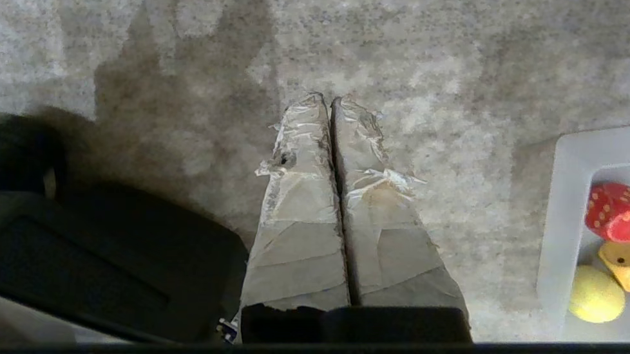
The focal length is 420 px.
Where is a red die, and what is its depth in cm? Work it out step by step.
Position in the image: (621, 215)
Edge pixels: (615, 241), (627, 186)
Span in the image = √((627 − 615)² + (241 − 186)²) = 56 px
Real span ≈ 6.2 cm
Depth = focal length × real span ÷ span in the image = 420 × 6.2 ÷ 56 = 46.5 cm
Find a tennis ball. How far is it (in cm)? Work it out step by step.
Position in the image: (598, 295)
Edge pixels: (593, 322), (603, 272)
Span in the image = √((603 − 593)² + (322 − 272)²) = 51 px
Real span ≈ 6.0 cm
Depth = focal length × real span ÷ span in the image = 420 × 6.0 ÷ 51 = 49.4 cm
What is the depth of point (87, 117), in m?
0.462
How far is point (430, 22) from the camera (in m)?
0.393
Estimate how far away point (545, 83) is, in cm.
41.7
